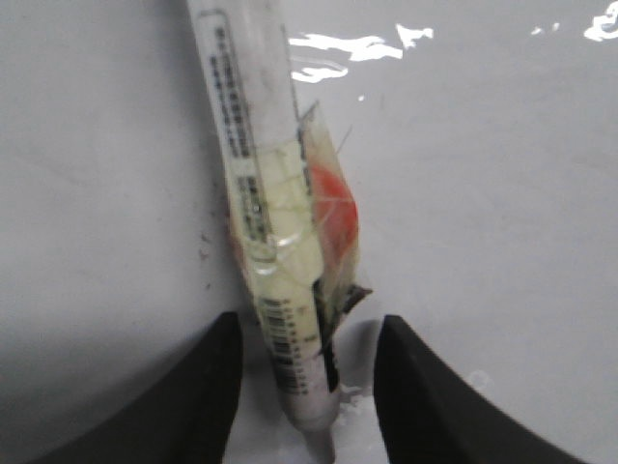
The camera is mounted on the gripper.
**For this image, determine the depth of the marker at (266, 232). Tell me briefly.**
Close to 8.7 cm.

**Okay, the surface at (235, 188) versus the surface at (515, 39): which one's closer to the camera? Tell me briefly.**
The surface at (235, 188) is in front.

**In this picture, how far from the camera is the surface at (476, 66)? Tell me briefly.**
Roughly 10.8 cm from the viewpoint.

**Depth of the surface at (423, 219) from the viewer? Tell me briefly.**
It's about 11.8 cm away.

**What's the depth to the surface at (156, 285)? Tell me briefly.**
About 11.2 cm from the camera.

**Please report the distance between the lens and the surface at (86, 169). Tell me briefly.**
Roughly 10.1 cm.

**how far away is the surface at (221, 227) from the camera in this shot
Tell me briefly.**
It's 11.0 cm away.

